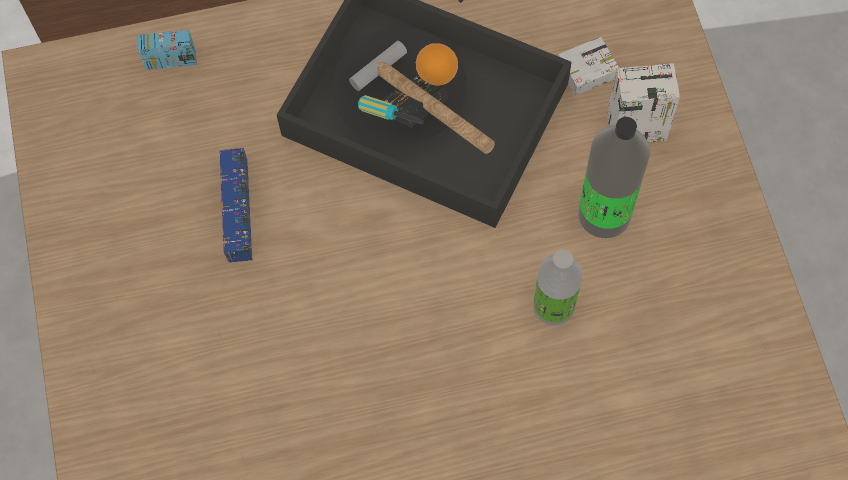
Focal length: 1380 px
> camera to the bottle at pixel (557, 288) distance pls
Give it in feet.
6.8
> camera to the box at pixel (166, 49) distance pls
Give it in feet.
7.7
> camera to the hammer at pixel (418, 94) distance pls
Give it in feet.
7.6
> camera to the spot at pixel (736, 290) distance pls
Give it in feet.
7.3
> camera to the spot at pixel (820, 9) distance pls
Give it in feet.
11.6
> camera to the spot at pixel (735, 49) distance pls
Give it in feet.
11.5
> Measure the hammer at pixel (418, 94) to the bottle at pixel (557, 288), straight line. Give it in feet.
1.4
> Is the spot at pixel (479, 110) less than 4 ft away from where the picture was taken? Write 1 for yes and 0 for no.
0
